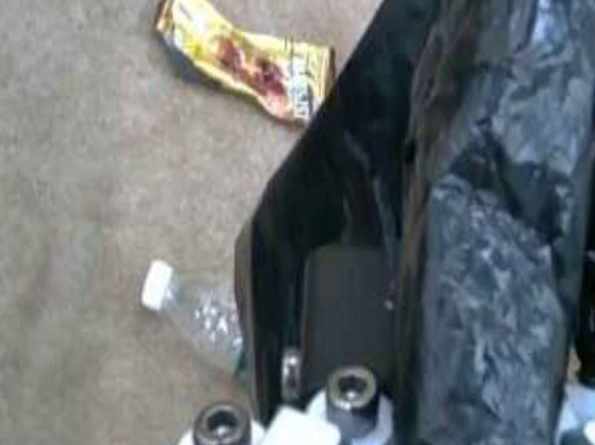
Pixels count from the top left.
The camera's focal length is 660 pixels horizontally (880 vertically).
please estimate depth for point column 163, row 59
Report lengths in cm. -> The camera is 70.3cm from point column 163, row 59.
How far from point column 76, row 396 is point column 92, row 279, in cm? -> It's about 8.0cm.
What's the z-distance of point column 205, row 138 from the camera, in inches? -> 26.9in from the camera.
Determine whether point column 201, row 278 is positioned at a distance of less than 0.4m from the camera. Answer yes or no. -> No.
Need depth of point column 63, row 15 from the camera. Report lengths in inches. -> Its depth is about 26.9in.
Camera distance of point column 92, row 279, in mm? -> The depth is 588mm.
